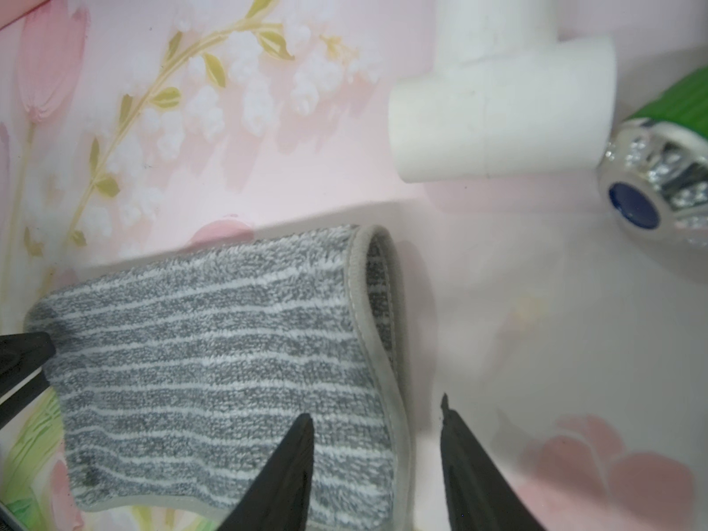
Input: Which direction and how far sideways to align the fingertips with the dishcloth?
Output: left by 8.7 cm
Input: tcp to the dishcloth along the approach axis, how far
Output: approximately 5.7 cm
